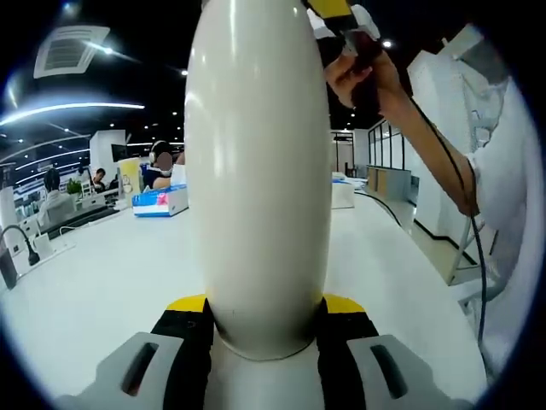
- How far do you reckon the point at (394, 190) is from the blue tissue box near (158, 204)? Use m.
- Roughly 4.443 m.
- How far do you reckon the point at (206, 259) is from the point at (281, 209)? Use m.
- Roughly 0.039 m.
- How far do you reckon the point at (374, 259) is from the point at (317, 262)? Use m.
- Roughly 0.140 m.
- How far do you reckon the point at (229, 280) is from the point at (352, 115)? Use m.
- Roughly 6.395 m.
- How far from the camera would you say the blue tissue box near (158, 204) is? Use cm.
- It's roughly 35.9 cm from the lens.
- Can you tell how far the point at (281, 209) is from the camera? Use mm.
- About 61 mm.
